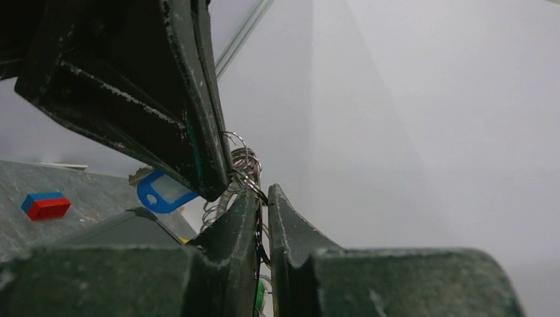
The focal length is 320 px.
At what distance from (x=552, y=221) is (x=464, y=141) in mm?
206

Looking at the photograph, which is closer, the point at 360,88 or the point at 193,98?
the point at 193,98

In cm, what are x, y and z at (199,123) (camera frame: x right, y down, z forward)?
(-3.2, -1.4, 12.4)

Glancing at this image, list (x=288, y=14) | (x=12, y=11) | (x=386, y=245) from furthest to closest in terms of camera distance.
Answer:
(x=288, y=14), (x=386, y=245), (x=12, y=11)

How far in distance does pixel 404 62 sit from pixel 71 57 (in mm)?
788

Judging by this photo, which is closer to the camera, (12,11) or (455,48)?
(12,11)

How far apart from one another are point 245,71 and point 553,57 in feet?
2.376

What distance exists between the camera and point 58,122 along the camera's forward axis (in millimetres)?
114

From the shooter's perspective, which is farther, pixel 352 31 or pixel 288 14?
pixel 288 14

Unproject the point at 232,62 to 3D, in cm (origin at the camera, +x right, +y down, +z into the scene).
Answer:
(-15.1, -30.4, 99.2)

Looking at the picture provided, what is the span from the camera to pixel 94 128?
0.121m

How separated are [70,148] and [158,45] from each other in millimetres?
865

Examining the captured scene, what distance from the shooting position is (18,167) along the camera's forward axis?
25.29 inches

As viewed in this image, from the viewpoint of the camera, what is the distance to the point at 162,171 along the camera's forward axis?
135mm

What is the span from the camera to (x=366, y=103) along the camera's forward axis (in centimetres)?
79.4

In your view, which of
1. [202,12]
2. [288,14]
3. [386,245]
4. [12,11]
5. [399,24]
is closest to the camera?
[12,11]

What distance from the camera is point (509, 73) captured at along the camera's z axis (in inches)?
26.67

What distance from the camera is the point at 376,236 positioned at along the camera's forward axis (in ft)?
2.410

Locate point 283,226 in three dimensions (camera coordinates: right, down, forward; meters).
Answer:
(0.001, 0.020, 0.094)

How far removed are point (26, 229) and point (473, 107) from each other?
898 mm

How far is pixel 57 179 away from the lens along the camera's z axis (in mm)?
688

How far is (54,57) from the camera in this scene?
101mm

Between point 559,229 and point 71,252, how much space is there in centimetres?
79.1
